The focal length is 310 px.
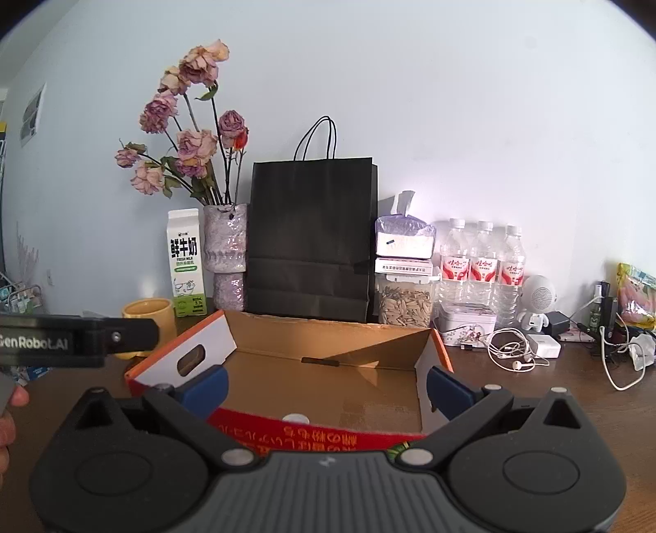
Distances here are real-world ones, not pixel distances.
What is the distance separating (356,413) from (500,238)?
1.511 feet

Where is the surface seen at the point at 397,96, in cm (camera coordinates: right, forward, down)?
(14.8, 54.5, -43.1)

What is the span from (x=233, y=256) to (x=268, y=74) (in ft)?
1.523

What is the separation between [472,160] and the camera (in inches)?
21.46

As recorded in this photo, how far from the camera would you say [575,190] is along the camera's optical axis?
49.0cm

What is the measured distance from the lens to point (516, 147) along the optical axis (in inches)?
20.03

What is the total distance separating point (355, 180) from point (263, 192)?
189 mm

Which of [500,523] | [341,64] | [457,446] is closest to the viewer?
[500,523]

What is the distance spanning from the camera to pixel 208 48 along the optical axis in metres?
0.337

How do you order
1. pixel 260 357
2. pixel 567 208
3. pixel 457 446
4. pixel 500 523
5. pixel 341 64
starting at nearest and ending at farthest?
pixel 500 523
pixel 457 446
pixel 260 357
pixel 567 208
pixel 341 64

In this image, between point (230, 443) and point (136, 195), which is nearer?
point (230, 443)

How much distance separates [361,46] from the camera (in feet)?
1.718

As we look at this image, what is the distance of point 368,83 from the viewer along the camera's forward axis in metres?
0.550

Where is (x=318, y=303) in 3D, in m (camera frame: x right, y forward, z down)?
(-0.021, 0.597, 0.015)

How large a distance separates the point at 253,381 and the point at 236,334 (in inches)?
4.10

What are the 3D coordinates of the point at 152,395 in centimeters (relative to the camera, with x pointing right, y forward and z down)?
(-5.3, 7.7, 3.0)

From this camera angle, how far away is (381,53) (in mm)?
519

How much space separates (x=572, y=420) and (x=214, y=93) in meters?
0.566

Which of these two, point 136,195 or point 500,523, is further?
point 136,195

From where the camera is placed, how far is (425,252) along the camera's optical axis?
50.2cm

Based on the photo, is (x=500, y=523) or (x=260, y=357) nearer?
(x=500, y=523)

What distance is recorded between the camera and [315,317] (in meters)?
0.604

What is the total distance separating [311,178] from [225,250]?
0.232 m
